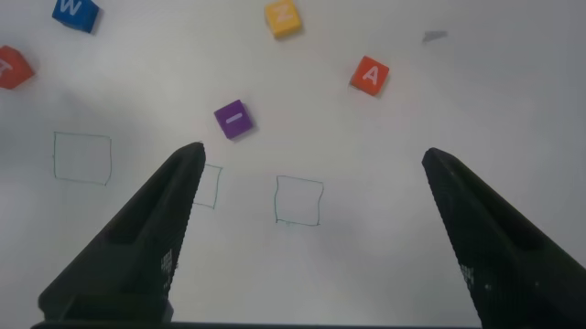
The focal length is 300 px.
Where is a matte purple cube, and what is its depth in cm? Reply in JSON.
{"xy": [233, 118], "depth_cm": 29.7}
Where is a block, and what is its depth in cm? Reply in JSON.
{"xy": [371, 73], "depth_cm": 30.5}
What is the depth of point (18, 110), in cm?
30.1
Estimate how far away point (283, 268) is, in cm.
31.6
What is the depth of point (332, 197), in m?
0.319
